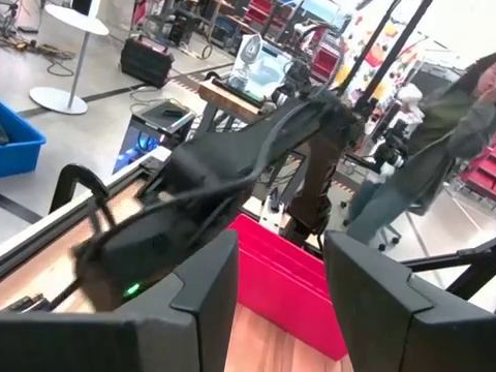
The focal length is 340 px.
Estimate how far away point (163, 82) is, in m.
3.941
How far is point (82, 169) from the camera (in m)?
0.590
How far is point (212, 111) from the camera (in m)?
1.835
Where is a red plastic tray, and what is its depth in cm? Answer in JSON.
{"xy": [284, 290], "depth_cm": 52.3}
